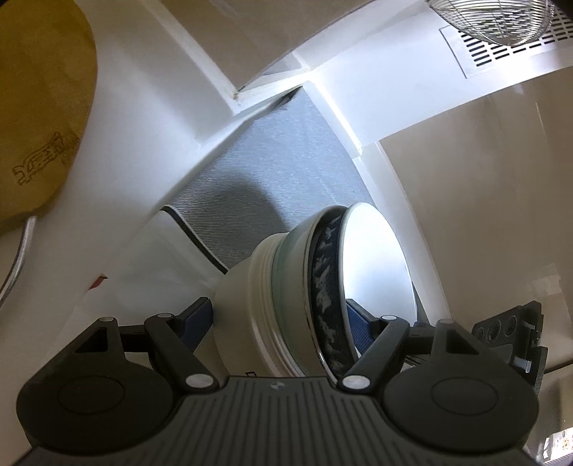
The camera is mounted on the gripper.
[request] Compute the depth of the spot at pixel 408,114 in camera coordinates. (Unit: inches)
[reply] 13.5 inches.
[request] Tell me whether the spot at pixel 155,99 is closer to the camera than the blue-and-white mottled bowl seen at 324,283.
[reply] No.
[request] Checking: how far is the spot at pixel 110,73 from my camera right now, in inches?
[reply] 6.4 inches.
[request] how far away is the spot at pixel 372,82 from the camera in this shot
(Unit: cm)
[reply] 33.0 centimeters.
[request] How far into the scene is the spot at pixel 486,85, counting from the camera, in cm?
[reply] 25.3 centimeters.
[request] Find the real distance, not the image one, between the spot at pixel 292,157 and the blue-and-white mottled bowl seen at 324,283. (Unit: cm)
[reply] 23.6 centimeters.
